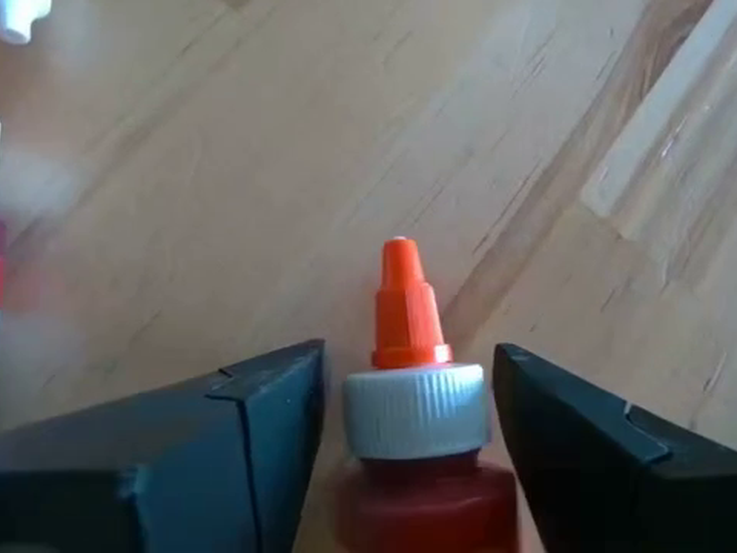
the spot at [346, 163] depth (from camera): 11 cm
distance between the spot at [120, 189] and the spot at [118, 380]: 4 cm
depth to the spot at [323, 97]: 11 cm
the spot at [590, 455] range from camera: 7 cm
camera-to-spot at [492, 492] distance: 8 cm
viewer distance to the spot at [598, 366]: 11 cm
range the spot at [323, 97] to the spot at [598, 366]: 9 cm
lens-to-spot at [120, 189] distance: 10 cm
